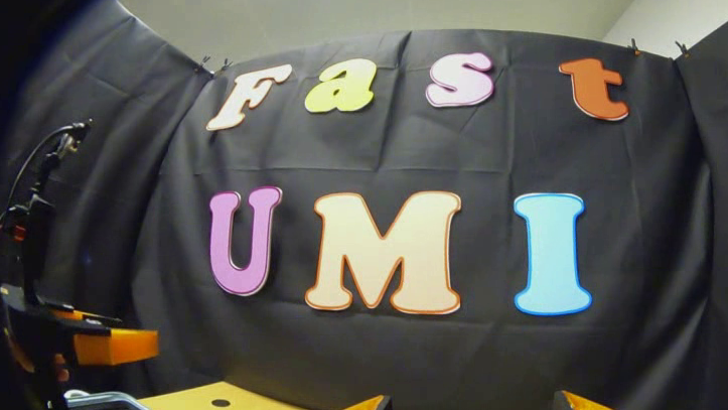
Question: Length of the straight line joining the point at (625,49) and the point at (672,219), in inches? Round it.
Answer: approx. 30in

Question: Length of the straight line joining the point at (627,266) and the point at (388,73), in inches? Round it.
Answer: approx. 36in

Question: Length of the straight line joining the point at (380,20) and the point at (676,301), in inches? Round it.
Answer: approx. 112in

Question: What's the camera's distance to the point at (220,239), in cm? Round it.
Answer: approx. 90cm

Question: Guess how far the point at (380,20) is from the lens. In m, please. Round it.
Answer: approx. 2.33m

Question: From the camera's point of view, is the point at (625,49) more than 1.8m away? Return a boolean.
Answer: false

